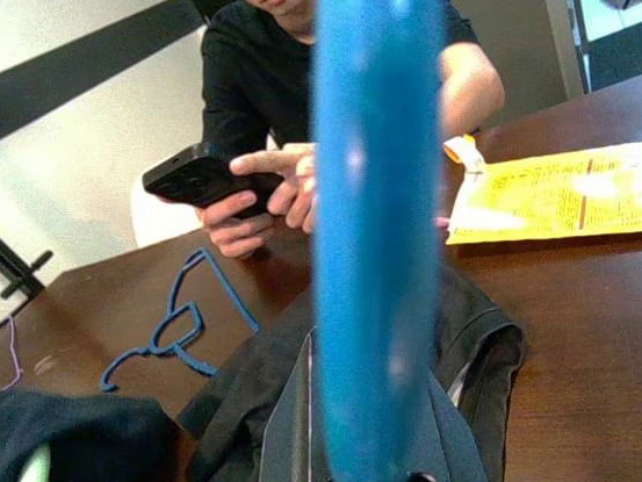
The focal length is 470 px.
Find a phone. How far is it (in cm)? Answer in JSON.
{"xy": [196, 179], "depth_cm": 41.2}
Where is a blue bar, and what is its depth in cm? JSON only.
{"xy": [377, 40], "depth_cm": 4.4}
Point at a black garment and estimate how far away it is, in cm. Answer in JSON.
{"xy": [257, 66], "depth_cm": 77.8}
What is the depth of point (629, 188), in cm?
34.1
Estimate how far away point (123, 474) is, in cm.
32.2
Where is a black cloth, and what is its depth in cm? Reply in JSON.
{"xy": [107, 440], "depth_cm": 31.5}
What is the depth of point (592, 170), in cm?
37.4
